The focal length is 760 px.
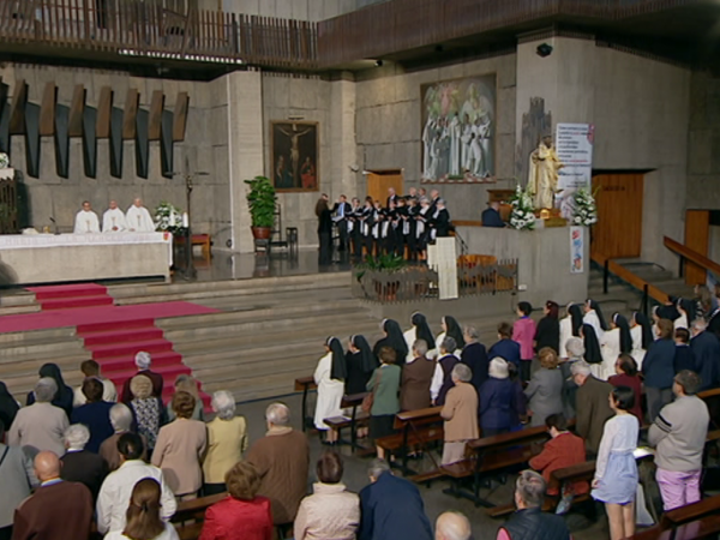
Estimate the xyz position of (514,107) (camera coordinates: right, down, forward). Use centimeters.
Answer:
(347, -366, 1721)

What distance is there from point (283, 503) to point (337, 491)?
3.77ft

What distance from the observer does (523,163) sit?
16509mm

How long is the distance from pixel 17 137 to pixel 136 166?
9.48 ft

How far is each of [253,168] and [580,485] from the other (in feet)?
49.8

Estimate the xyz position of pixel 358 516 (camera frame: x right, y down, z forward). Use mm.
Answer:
(-11, 1427, 4418)

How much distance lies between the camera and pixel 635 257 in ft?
62.6

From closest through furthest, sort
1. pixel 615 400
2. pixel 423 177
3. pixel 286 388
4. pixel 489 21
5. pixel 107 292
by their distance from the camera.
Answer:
pixel 615 400
pixel 286 388
pixel 107 292
pixel 489 21
pixel 423 177

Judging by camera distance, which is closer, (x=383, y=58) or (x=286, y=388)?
(x=286, y=388)

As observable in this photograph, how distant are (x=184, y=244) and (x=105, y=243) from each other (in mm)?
4458

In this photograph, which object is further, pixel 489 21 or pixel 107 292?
pixel 489 21

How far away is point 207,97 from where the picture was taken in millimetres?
20596

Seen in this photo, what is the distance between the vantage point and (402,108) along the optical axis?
2017 centimetres

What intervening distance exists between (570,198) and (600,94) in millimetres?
2649

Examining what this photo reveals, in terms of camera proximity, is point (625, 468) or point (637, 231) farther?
point (637, 231)

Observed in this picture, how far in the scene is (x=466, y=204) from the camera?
60.7 feet

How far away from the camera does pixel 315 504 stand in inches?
172

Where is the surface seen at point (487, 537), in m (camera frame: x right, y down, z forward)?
(1.05, 2.19, 6.29)

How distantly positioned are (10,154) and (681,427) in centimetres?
1667

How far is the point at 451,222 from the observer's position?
18275 mm

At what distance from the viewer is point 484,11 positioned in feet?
53.5

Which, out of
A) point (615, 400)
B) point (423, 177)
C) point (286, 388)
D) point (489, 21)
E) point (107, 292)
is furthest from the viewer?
point (423, 177)

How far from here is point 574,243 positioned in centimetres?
1536
